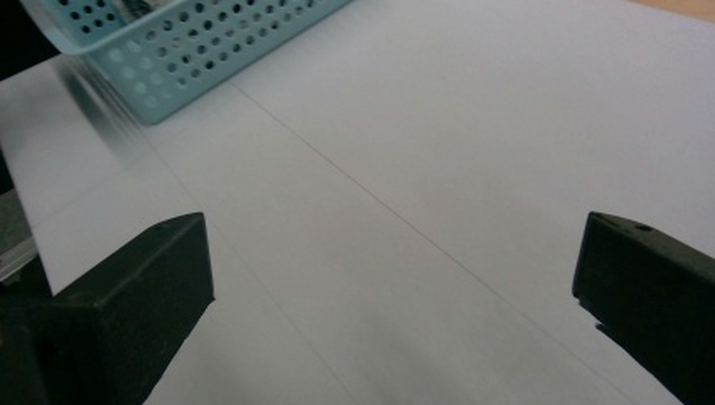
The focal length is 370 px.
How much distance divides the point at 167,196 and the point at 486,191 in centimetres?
23.2

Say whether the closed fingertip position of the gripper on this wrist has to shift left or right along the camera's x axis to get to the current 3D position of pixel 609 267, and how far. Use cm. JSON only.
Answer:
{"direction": "right", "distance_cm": 4.7}

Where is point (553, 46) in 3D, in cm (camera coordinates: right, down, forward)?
(16.6, -13.1, 30.7)

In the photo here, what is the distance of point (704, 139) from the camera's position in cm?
23.3

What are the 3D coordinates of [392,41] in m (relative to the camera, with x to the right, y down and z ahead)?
(0.033, -0.153, 0.348)

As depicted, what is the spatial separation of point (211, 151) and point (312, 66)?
123 millimetres

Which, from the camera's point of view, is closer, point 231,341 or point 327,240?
point 231,341

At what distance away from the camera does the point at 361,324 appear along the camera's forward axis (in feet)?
0.664

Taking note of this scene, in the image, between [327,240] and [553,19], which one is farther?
[553,19]

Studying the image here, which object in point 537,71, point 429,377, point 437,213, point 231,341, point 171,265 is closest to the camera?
point 171,265

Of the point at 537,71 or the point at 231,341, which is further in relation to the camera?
the point at 537,71

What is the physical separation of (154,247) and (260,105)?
0.274 metres

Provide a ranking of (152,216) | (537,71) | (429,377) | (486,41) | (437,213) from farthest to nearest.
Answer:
(486,41), (537,71), (152,216), (437,213), (429,377)

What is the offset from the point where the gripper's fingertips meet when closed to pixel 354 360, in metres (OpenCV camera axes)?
(-0.010, 0.077, 0.080)

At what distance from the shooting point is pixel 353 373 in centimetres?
18.9

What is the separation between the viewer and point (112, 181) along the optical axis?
0.976 ft

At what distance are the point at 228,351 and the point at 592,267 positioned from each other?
188 millimetres

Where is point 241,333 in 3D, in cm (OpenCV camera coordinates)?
(-6.6, 7.5, 21.0)

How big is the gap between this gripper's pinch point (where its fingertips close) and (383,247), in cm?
11.7

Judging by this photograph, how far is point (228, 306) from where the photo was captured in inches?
8.68

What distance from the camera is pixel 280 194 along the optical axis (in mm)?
263

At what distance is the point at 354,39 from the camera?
0.358 metres

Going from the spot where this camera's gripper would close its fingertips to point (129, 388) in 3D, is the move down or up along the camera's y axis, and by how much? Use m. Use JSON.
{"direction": "down", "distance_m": 0.024}

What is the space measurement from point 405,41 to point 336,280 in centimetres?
24.2

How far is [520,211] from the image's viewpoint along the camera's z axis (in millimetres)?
226

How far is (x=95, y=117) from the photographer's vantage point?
0.351 m

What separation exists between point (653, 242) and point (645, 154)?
8.24 inches
